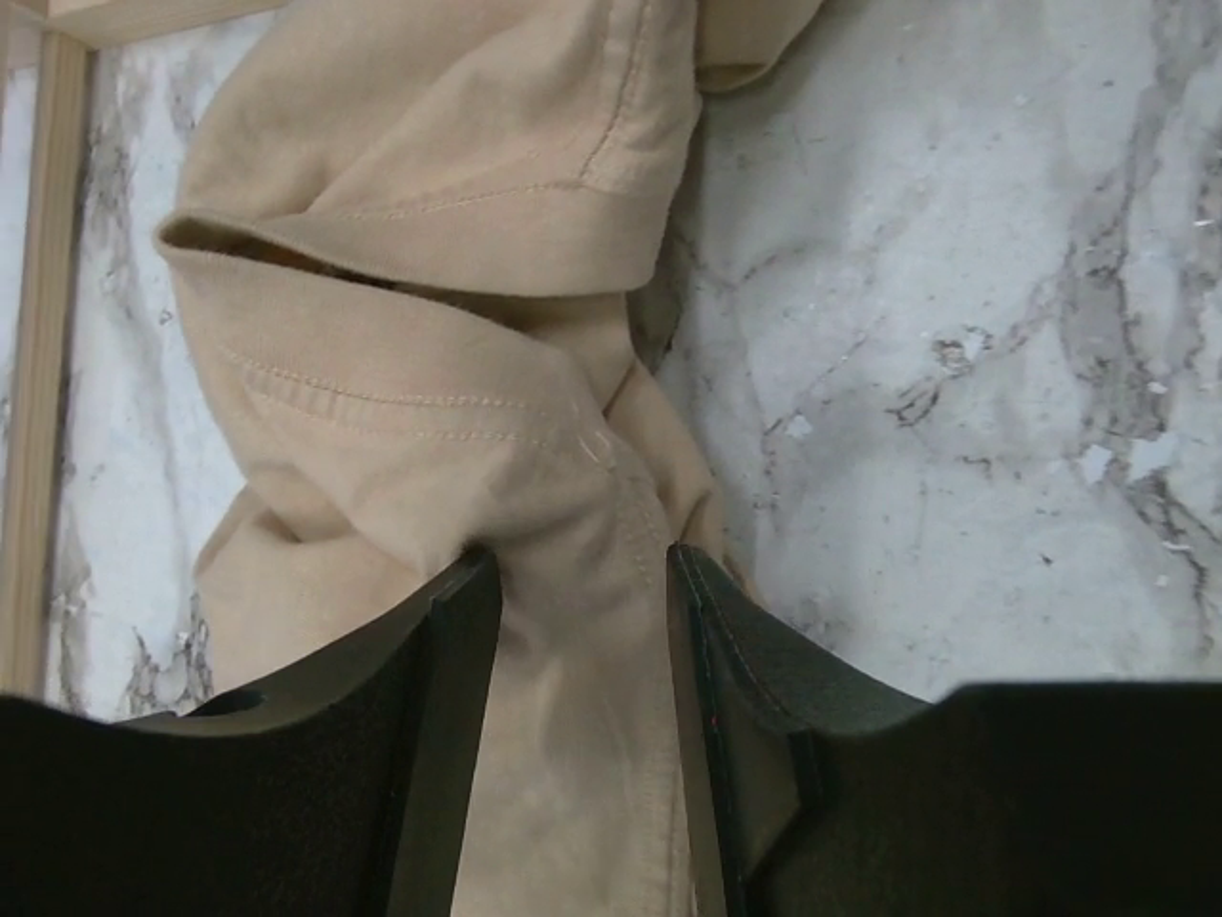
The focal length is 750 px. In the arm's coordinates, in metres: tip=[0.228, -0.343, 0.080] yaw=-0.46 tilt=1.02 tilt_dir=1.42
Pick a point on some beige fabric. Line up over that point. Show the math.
Beige fabric: at (413, 228)
Spot straight below the gripper: (598, 560)
Error right in the picture ≈ -0.034 m
Error up in the picture ≈ 0.071 m
Picture right, in the arm's axes = (cos(yaw), sin(yaw)) = (cos(-0.46), sin(-0.46)) = (0.896, -0.444)
Picture up, in the arm's axes = (-sin(yaw), cos(yaw)) = (0.444, 0.896)
Move = error right · picture right + error up · picture up = -0.034 · (0.896, -0.444) + 0.071 · (0.444, 0.896) = (0.001, 0.079) m
Goal = tip + move = (0.228, -0.343) + (0.001, 0.079) = (0.229, -0.264) m
Length of the move = √(0.001² + 0.079²) = 0.079 m
Lined up before moving (within 0.02 m)? 0.079 ≥ 0.02, so no
